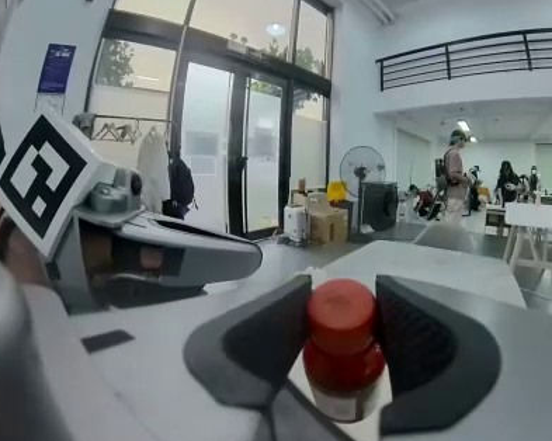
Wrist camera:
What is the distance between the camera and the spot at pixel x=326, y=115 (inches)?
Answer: 140.3 inches.
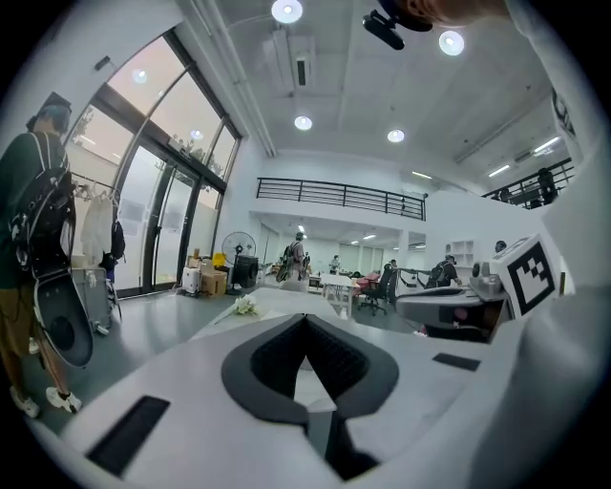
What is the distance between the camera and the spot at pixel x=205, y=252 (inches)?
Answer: 129.6 inches.
